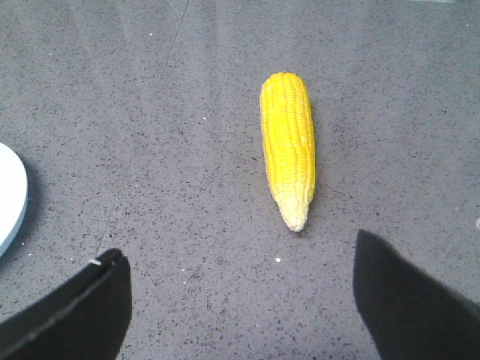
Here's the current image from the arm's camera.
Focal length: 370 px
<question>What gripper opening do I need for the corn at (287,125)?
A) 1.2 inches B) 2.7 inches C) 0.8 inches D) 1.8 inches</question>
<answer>D</answer>
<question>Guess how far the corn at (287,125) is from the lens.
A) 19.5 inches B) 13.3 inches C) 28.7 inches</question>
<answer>B</answer>
